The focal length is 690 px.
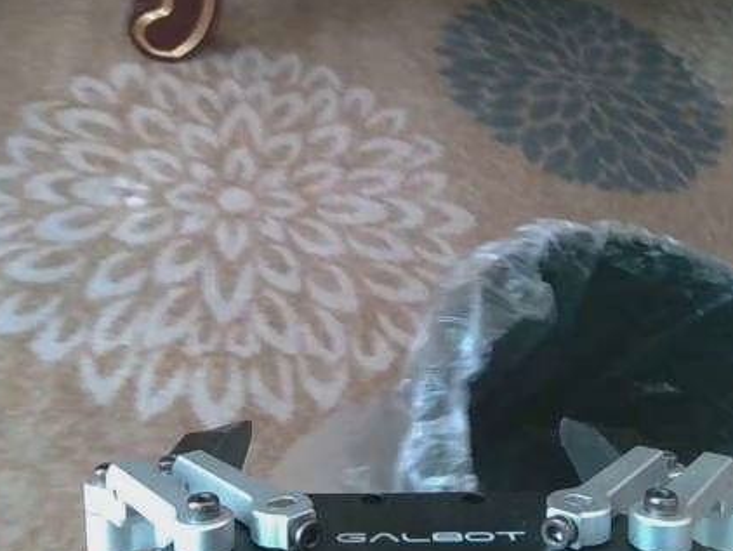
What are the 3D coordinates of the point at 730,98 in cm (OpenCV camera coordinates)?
(47.5, -23.2, 88.4)

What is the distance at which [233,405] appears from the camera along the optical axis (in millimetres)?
515

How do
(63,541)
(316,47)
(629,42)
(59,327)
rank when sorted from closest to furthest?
(63,541), (59,327), (316,47), (629,42)

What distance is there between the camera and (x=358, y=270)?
2.006ft

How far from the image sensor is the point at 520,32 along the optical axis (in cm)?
87.9

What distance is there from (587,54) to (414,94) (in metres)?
0.271

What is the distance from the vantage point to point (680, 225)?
726 mm

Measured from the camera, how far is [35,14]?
72.5 cm

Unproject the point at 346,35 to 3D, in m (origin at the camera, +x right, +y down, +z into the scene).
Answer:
(-0.023, -0.282, 0.804)

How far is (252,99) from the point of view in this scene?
711 millimetres

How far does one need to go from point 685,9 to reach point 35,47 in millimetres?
874

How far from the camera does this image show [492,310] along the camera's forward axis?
27.9 cm

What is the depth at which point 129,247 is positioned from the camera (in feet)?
1.899

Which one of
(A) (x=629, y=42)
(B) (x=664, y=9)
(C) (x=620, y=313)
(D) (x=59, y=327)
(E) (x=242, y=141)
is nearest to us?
(C) (x=620, y=313)

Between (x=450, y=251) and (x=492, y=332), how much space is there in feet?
1.229

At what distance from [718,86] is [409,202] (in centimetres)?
51.2

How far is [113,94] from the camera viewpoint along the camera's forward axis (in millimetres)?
678

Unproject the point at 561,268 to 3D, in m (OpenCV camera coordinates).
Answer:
(0.092, -0.003, 0.322)

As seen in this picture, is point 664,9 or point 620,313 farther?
point 664,9

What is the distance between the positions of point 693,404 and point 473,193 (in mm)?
355

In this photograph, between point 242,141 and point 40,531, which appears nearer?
point 40,531

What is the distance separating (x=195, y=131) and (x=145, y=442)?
12.55 inches

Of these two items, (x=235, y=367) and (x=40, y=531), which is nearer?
(x=40, y=531)
